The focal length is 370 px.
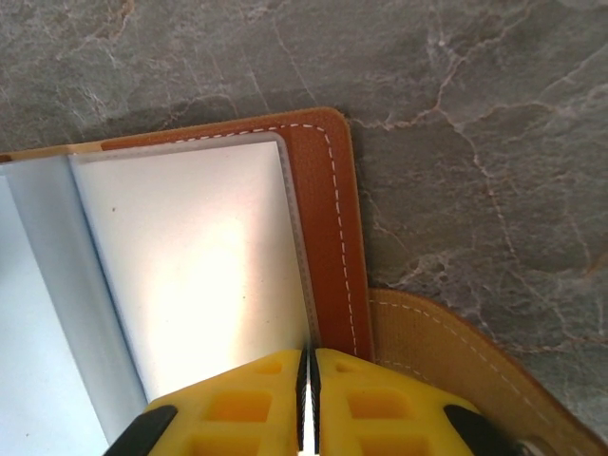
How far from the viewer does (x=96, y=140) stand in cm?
9.8

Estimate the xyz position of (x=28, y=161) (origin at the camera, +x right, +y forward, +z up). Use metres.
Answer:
(-0.074, 0.098, 0.017)

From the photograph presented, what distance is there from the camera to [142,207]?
0.093 metres

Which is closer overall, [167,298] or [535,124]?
[535,124]

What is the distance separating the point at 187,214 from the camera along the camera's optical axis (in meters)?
0.089

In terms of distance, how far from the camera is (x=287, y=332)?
0.092m

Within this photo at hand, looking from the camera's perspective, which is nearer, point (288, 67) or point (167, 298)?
point (288, 67)

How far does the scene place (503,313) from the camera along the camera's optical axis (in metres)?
0.078

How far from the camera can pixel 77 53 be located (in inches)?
3.57

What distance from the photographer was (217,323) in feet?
0.321

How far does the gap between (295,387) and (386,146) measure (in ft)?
0.168

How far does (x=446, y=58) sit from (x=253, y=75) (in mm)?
39

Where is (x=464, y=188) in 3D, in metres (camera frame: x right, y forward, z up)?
(0.031, 0.073, 0.007)

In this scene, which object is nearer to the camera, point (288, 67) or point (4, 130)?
point (288, 67)

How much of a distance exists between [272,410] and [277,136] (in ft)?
0.168

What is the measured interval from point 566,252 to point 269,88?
0.068 m

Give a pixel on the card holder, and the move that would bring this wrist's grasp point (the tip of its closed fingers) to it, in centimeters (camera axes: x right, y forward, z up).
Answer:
(328, 218), offset (0.4, -1.5, 3.6)

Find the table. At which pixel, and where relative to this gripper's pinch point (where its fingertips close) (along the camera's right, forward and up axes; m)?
(475, 114), offset (0.031, -0.025, 0.056)

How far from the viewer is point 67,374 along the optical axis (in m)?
0.120
